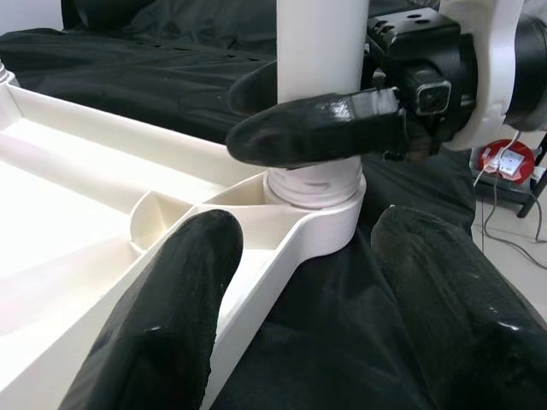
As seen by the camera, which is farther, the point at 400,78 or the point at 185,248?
the point at 400,78

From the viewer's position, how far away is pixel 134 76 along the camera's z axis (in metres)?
0.444

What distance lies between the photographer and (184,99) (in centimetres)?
38.9

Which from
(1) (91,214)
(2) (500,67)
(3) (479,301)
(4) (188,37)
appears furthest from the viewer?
(4) (188,37)

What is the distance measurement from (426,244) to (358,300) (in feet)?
0.383

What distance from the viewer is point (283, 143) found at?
0.130 m

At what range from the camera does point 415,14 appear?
0.137 metres

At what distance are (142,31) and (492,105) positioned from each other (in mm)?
577

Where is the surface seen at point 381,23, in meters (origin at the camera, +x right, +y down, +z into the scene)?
(0.042, -0.073, 0.138)

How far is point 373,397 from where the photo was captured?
145mm

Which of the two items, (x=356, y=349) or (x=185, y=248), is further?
(x=356, y=349)

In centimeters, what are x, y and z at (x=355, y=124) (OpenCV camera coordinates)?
(2.8, -2.9, 12.3)

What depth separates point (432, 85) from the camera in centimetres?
11.8

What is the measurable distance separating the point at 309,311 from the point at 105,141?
0.221m

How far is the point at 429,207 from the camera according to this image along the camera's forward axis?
0.250 metres

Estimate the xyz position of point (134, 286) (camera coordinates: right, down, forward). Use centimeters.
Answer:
(-2.9, 1.6, 7.0)

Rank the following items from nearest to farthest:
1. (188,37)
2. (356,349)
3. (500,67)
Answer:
(500,67)
(356,349)
(188,37)

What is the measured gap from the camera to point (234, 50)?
0.499 metres

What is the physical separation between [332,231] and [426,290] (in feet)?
0.408

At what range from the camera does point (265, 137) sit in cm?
13.3

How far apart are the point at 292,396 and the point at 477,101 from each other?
13.7 centimetres

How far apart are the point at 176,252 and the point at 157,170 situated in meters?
0.204

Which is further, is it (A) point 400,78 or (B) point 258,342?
(B) point 258,342
